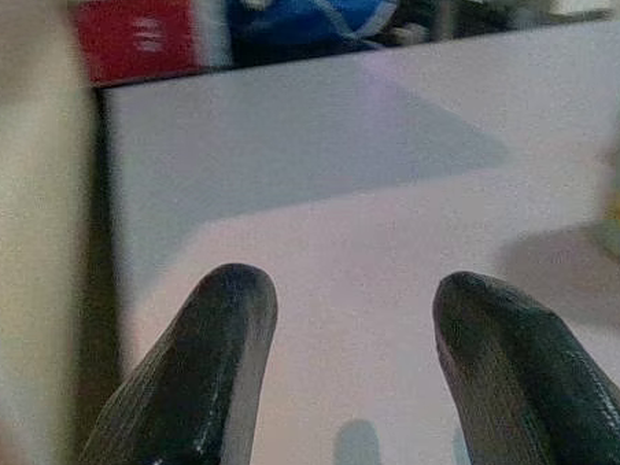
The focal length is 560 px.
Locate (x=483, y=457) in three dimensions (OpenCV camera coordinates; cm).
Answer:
(2.6, 3.3, 8.2)

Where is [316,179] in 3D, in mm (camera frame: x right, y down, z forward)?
(5, -40, 425)

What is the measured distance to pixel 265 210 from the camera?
0.389 meters

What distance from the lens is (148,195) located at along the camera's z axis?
0.420m

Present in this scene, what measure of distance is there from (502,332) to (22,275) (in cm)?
25.5

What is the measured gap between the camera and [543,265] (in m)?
0.311

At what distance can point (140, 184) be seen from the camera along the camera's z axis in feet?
1.436

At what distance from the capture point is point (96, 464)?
59 mm

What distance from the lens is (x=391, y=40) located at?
899 mm

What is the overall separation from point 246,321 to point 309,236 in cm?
27.7

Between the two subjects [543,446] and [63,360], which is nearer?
[543,446]

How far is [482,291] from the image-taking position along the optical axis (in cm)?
8.7

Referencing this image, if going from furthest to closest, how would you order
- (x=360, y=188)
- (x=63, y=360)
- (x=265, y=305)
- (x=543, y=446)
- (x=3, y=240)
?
(x=360, y=188) > (x=63, y=360) > (x=3, y=240) > (x=265, y=305) > (x=543, y=446)

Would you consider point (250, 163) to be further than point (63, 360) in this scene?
Yes

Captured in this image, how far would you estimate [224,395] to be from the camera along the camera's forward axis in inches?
2.51

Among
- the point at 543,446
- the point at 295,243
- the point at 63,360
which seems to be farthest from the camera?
the point at 295,243

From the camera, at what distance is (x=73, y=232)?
0.410 m

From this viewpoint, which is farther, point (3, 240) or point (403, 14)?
point (403, 14)

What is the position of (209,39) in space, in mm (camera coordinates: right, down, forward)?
(-135, -259, 752)

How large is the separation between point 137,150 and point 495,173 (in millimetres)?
306

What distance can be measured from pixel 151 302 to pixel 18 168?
4.13 inches
